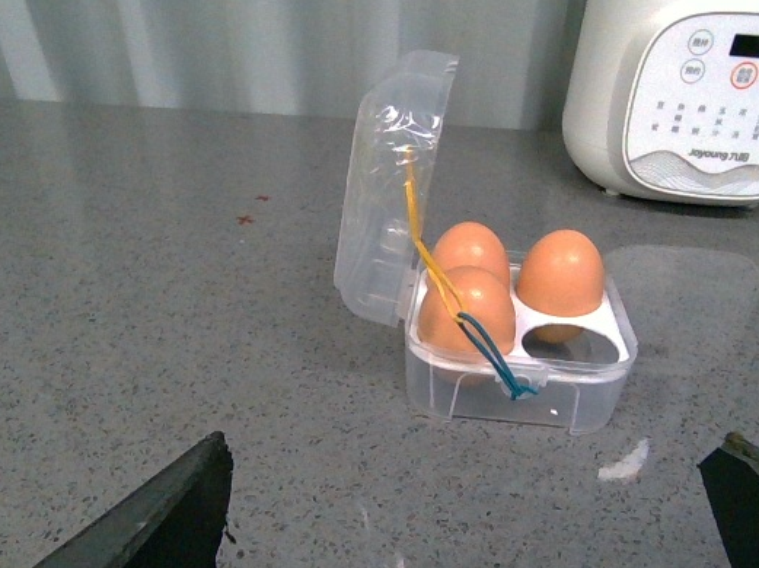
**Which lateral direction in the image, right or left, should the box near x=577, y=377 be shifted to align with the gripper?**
left

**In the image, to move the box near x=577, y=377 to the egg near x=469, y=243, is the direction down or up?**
up

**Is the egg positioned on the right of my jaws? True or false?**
true

